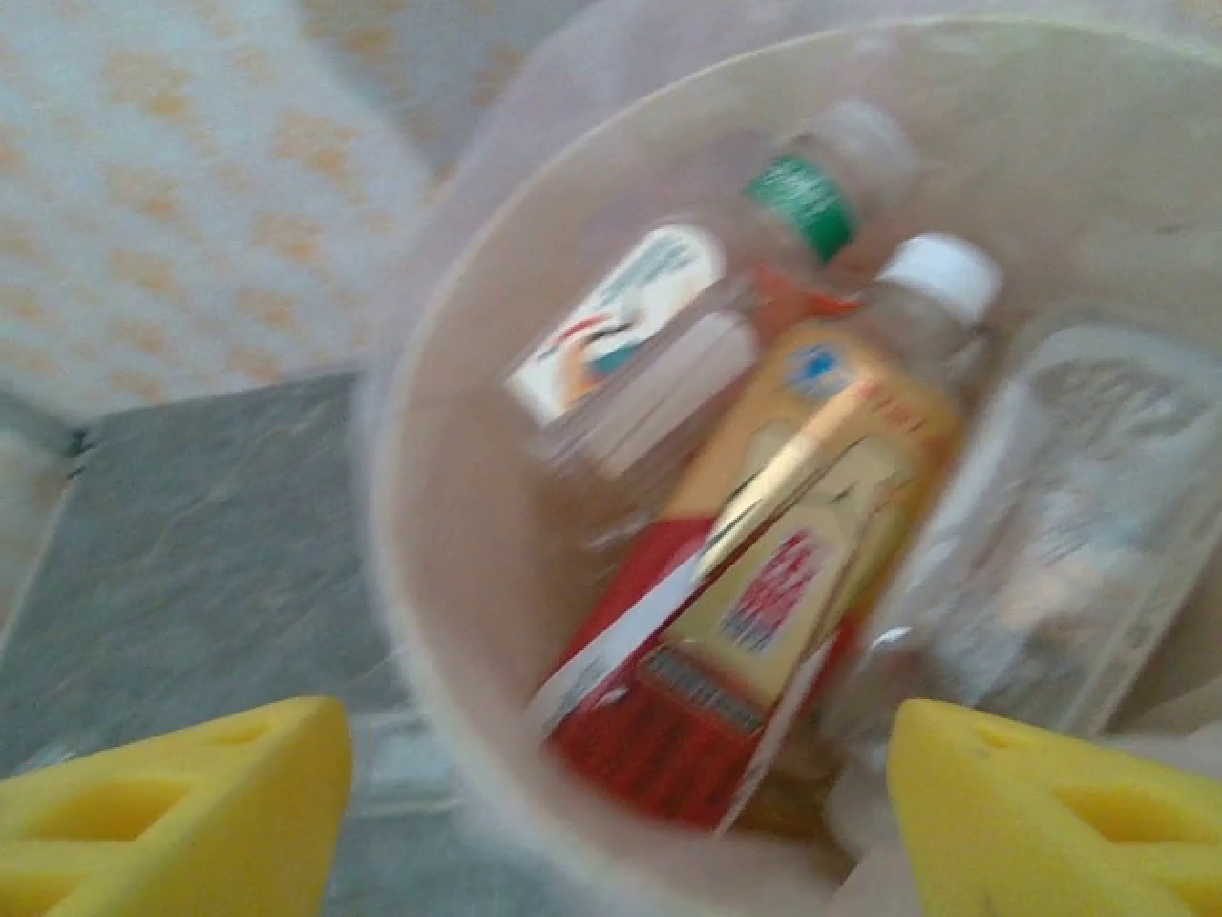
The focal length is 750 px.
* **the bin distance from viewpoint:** 9 in
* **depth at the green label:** 10 in
